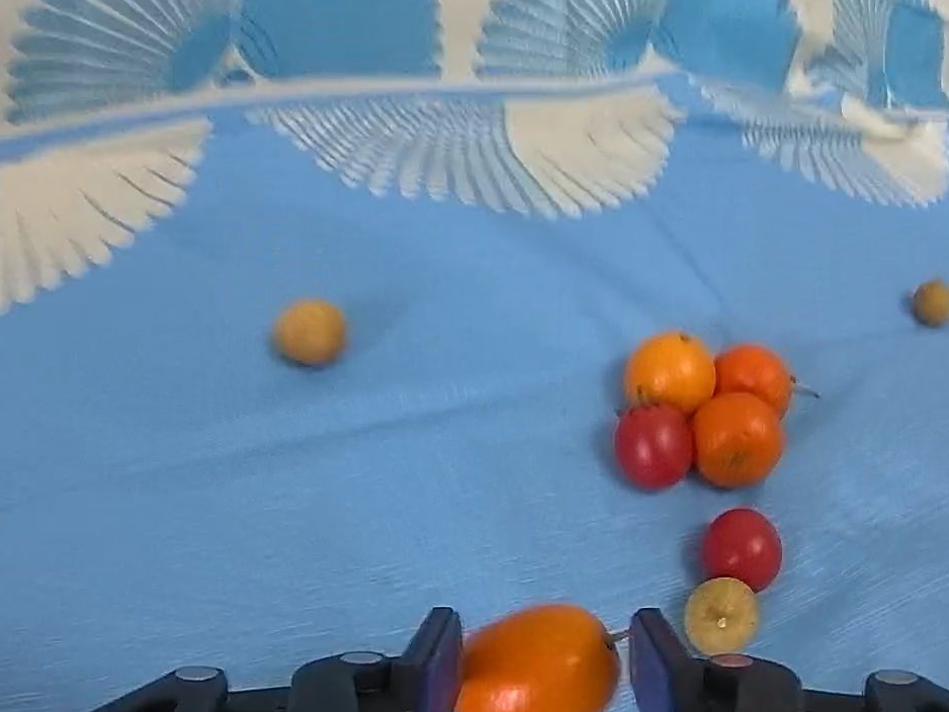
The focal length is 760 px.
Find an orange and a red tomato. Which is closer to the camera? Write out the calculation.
Orange: pixel (737, 432), depth ≈ 27.9 cm
Red tomato: pixel (743, 542), depth ≈ 25.2 cm
Depths: 25.2 < 27.9
Answer: red tomato
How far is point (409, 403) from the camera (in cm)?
28.5
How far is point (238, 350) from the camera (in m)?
0.285
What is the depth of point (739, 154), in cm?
46.2
